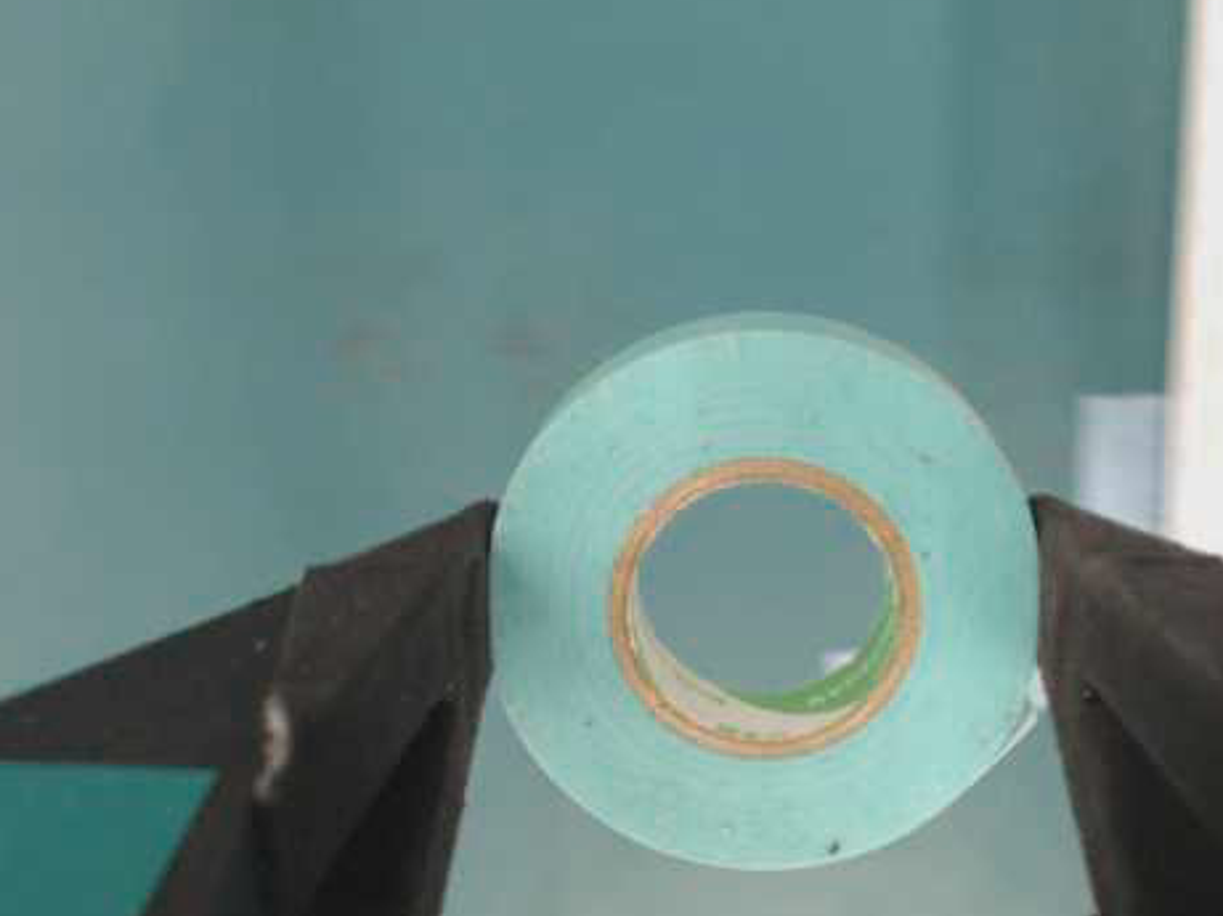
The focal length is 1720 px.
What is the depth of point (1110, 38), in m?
0.348
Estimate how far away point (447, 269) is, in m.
0.328
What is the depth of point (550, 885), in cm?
35.3
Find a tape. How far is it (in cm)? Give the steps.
Location: (720, 773)
Edge pixels: (764, 317), (764, 869)
Span in pixels = 869 − 317 = 552 px
Real span ≈ 5.3 cm
Depth = focal length × real span ÷ span in pixels = 1720 × 5.3 ÷ 552 = 16.5 cm
